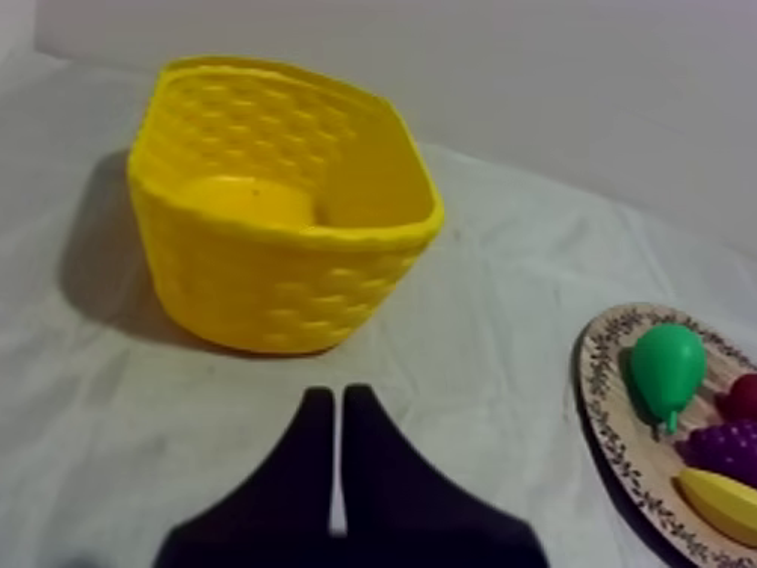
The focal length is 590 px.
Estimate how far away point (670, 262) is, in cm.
65.6
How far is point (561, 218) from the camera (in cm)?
65.0
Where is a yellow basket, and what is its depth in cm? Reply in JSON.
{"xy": [251, 257], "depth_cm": 30.6}
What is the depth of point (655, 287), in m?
0.592
